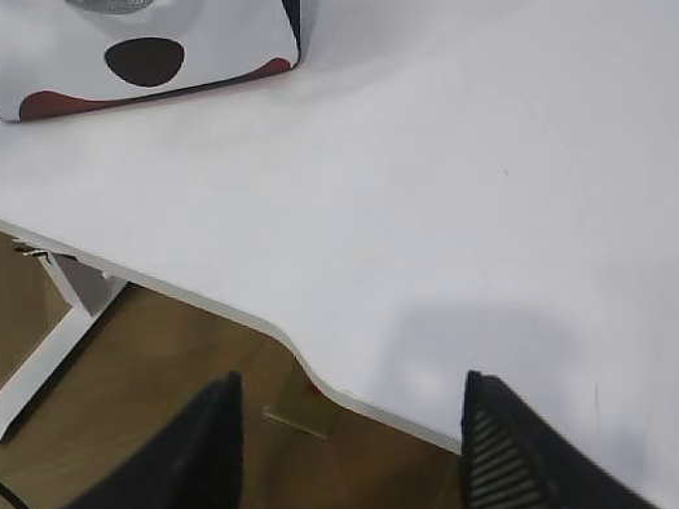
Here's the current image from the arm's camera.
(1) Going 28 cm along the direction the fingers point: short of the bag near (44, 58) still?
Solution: yes
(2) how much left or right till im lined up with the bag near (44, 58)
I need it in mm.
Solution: 204 mm left
